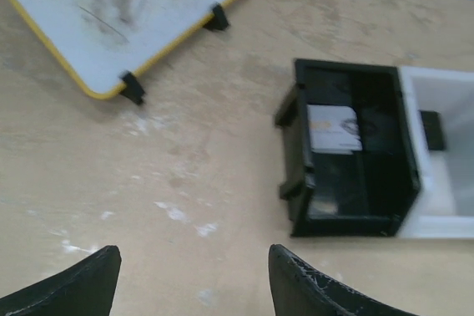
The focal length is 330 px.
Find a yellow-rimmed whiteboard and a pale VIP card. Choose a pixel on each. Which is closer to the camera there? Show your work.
Yellow-rimmed whiteboard: at (102, 36), depth ≈ 33.7 cm
Pale VIP card: at (334, 128), depth ≈ 39.7 cm
Comparison: 33.7 < 39.7
Answer: yellow-rimmed whiteboard
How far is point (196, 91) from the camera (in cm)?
39.8
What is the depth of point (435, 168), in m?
0.41
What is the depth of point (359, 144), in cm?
39.8
